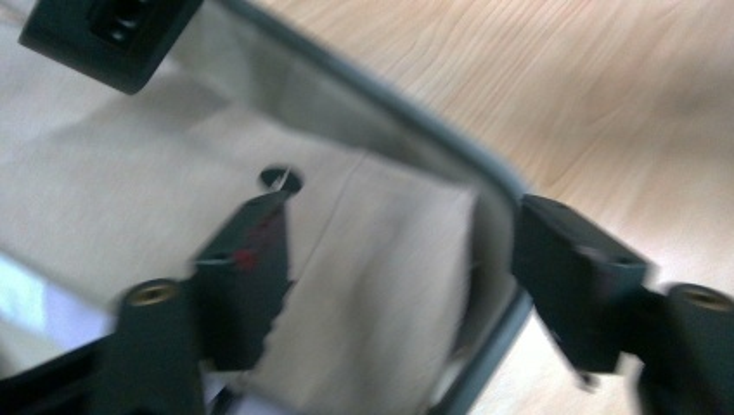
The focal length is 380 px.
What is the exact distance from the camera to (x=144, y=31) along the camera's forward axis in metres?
0.082

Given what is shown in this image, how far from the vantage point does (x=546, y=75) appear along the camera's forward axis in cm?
26.0

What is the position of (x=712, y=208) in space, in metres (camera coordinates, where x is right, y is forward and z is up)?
(0.204, 0.219, -0.001)

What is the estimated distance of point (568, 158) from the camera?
232 millimetres

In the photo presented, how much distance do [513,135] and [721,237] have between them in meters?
0.128

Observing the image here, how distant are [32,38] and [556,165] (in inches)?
9.48

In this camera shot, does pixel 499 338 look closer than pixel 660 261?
Yes

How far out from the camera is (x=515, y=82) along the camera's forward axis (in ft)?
0.842

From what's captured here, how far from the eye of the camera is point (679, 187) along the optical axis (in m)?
0.224

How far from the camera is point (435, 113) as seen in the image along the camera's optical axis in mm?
244

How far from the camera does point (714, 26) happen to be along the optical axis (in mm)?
282

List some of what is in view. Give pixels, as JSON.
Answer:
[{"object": "small dark button", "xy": [283, 178]}]

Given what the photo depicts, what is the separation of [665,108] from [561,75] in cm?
7.1

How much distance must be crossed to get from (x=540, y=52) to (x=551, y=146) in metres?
0.081

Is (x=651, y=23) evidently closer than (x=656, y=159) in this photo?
No

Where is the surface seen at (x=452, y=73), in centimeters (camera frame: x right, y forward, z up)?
(6.0, 25.9, 9.2)

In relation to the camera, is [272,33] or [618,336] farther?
[272,33]

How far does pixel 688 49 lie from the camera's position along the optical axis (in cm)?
27.3
